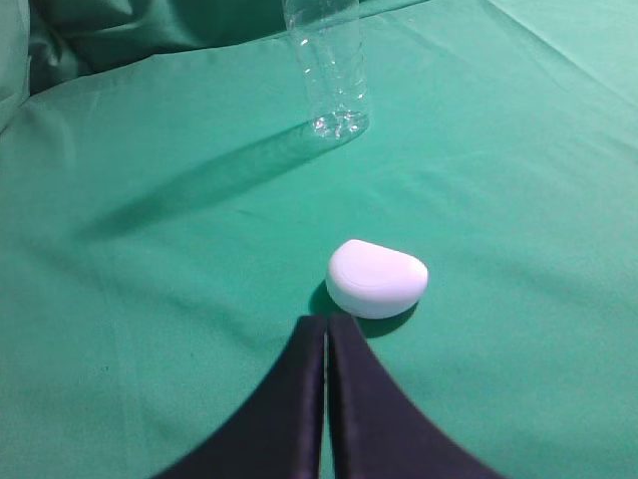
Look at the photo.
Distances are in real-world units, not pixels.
Going straight from point (x=304, y=51) to point (x=294, y=37) covers 1.3 cm.
From the viewpoint of this photo, point (x=126, y=172) is 46.3 cm away.
For point (x=489, y=102) versus point (x=184, y=353), closer to the camera is point (x=184, y=353).
